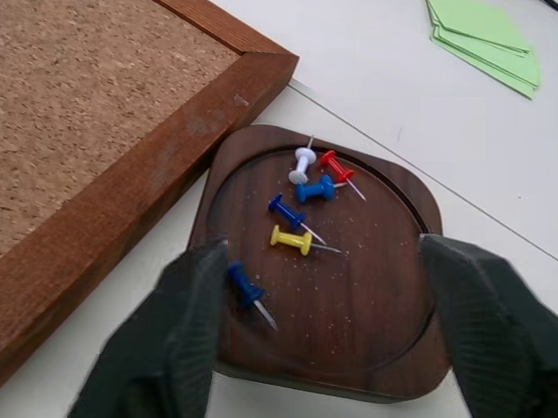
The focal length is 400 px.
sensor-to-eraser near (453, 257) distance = not in frame
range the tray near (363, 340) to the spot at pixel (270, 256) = 0.040 metres
